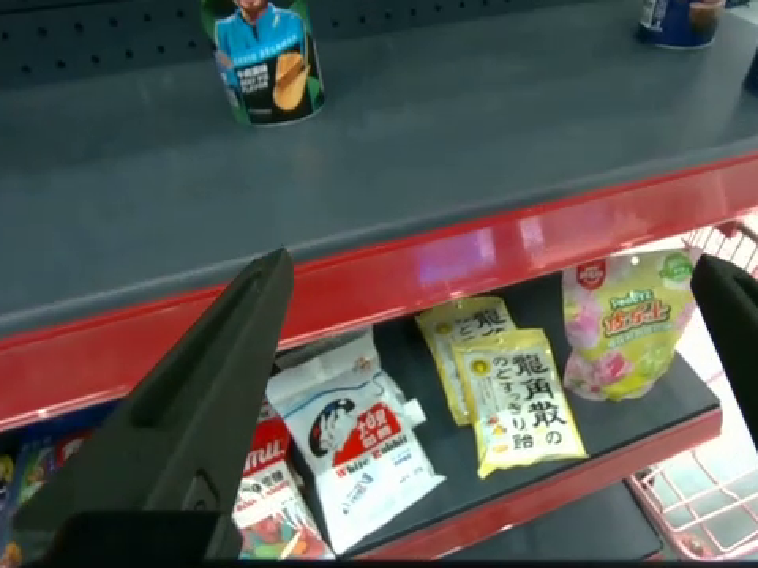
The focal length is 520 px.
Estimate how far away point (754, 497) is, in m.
1.06
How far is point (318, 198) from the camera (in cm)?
29.1
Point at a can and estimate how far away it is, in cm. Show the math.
Pixel: (256, 29)
Endpoints: (218, 67), (314, 46)
Size in pixels = √((314 − 218)² + (67 − 46)²) = 98 px
Physical size ≈ 6.3 cm
Depth = focal length × physical size / size in pixels = 520 × 6.3 / 98 = 33.4 cm
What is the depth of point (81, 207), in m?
0.30
